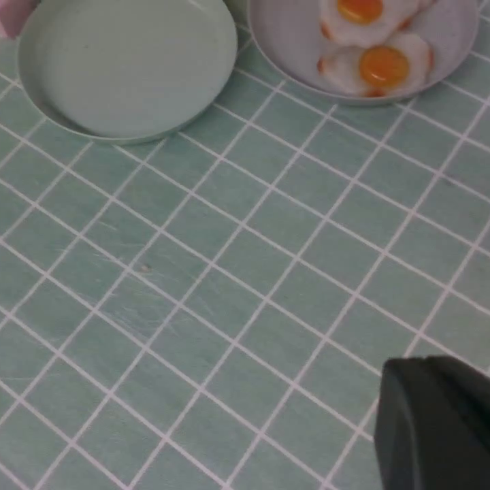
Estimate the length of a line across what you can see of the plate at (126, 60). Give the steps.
Actual size: about 18.4 cm
Opposite edges: (18, 71), (231, 71)
Size in the image = 231 - 18 = 213 px
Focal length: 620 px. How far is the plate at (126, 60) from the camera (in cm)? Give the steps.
Depth = focal length * actual size / size in the image = 620 * 18.4 / 213 = 53.6 cm
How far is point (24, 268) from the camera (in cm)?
47.5
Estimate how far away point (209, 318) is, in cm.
44.6
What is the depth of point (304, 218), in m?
0.472
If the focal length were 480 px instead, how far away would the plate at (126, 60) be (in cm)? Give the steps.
Depth = focal length * actual size / size in the image = 480 * 18.4 / 213 = 41.5 cm
